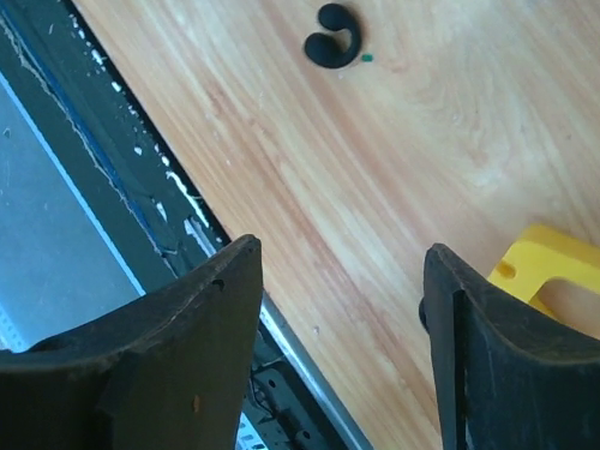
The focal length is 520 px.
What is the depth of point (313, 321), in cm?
30.4
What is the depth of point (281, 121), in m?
0.261
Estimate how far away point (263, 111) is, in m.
0.266
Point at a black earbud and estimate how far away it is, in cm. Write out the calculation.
Pixel: (323, 48)
Opposite edges: (323, 66), (348, 10)
Size in pixels = √((348 - 323)² + (66 - 10)²) = 61 px
Real size ≈ 2.5 cm
Depth = focal length × real size / size in pixels = 520 × 2.5 / 61 = 21.3 cm
